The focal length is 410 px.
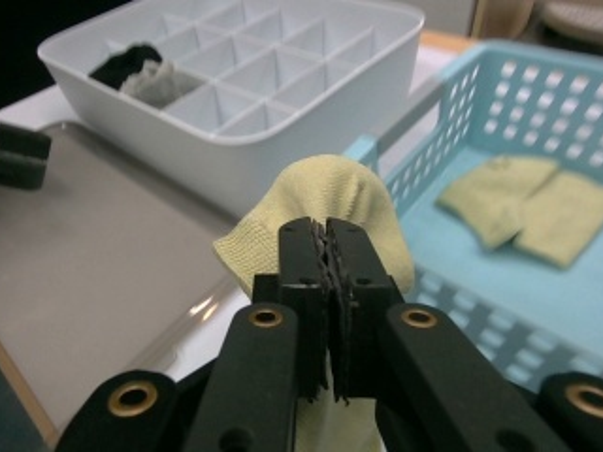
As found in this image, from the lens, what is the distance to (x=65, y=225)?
12.69 inches

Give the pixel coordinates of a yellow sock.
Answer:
[328,200]

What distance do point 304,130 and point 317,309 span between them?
0.694 feet

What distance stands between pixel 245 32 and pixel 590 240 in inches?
14.28

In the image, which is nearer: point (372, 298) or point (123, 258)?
point (372, 298)

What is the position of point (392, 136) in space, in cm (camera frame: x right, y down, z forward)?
(5.3, -5.2, 24.2)

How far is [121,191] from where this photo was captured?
1.137ft

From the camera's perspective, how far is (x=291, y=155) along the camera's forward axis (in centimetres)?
27.7

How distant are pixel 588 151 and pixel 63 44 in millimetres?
479

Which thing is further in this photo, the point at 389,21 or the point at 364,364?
the point at 389,21

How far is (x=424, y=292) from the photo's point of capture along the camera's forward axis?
0.184 m

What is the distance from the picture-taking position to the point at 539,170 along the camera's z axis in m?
0.290

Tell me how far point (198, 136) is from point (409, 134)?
19.7 cm

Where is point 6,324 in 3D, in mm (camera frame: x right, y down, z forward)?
(-195, 66, 261)

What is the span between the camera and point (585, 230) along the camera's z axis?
0.264m

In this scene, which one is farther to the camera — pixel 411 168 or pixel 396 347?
pixel 411 168

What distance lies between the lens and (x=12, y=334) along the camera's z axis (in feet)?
0.838

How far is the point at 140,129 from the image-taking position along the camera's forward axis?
1.035ft
